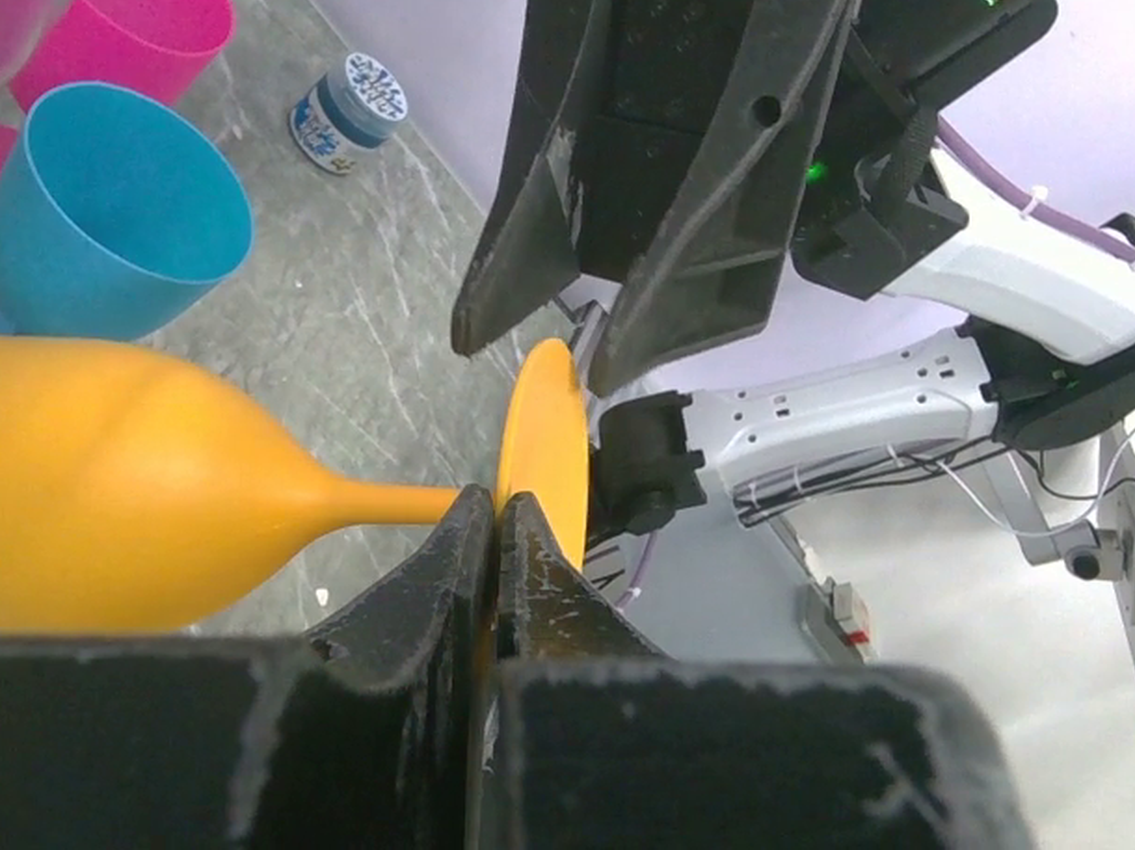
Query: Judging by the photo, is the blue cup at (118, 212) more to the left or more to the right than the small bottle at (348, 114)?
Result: left
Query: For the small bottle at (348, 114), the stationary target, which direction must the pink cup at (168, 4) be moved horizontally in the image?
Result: right
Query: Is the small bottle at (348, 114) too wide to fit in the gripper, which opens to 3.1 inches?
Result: no
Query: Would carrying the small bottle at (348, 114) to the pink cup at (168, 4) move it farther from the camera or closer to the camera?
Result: closer
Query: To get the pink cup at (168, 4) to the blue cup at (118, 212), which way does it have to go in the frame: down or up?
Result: down
